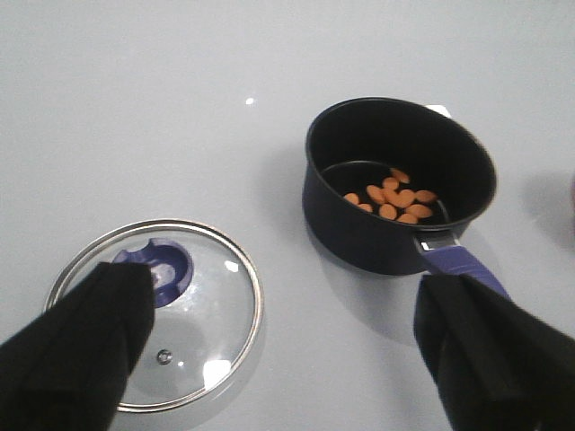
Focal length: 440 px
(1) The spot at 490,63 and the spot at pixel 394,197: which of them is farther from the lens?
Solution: spot at 490,63
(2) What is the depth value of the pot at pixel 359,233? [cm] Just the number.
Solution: 37.3
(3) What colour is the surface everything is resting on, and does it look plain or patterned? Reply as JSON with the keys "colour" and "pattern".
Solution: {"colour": "light grey", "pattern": "plain"}
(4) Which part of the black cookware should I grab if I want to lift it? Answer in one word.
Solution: Handle
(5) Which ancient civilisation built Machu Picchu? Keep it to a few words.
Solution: The Inca
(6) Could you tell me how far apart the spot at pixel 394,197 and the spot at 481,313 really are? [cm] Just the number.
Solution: 38.9
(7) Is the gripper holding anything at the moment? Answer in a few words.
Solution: No, it looks empty
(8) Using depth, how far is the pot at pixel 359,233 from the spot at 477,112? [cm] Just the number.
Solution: 34.1
